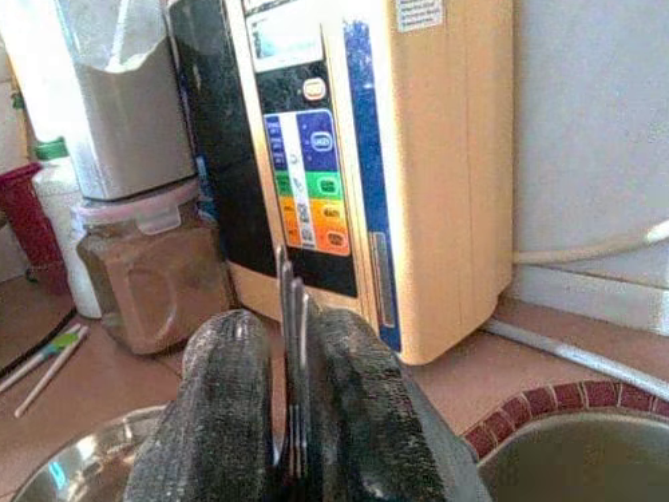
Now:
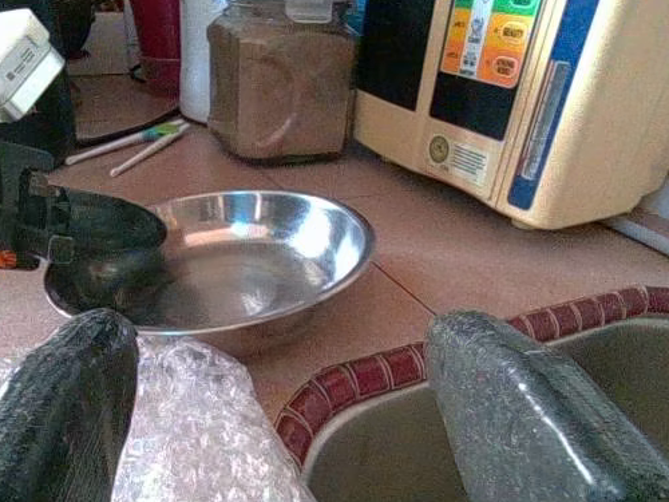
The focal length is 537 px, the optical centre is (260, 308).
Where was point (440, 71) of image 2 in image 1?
[288, 246]
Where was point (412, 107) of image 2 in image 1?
[276, 275]
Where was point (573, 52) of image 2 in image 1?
[383, 225]
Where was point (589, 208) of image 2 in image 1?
[452, 333]
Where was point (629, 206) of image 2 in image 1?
[490, 312]
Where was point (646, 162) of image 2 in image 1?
[485, 278]
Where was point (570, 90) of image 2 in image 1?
[393, 253]
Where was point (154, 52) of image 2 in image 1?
[40, 262]
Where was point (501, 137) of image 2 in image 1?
[355, 294]
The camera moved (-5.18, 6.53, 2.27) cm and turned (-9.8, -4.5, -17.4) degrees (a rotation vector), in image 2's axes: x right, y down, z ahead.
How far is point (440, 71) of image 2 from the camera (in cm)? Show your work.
Same point in image 1: (288, 246)
Lens distortion: small
Without the rotation = (288, 246) rotated by (9.8, 4.5, 17.4) degrees = (364, 169)
Shift in y = 169 - 71 = 98 px
Pixels from centre = 169 - 308 = -139 px
Depth = (focal length × move down - pixels from centre × move ahead) / shift = (537 × 6.53 - (-139) × 2.27) / 98 = (3506.61 - (-315.53)) / 98 = 3822.14 / 98 = 39.0 cm
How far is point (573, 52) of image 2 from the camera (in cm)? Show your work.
Same point in image 1: (383, 225)
Lens distortion: small
Without the rotation = (383, 225) rotated by (9.8, 4.5, 17.4) degrees = (468, 176)
Shift in y = 176 - 52 = 124 px
Pixels from centre = 176 - 308 = -132 px
Depth = (focal length × move down - pixels from centre × move ahead) / shift = (537 × 6.53 - (-132) × 2.27) / 124 = (3506.61 - (-299.64)) / 124 = 3806.25 / 124 = 30.7 cm
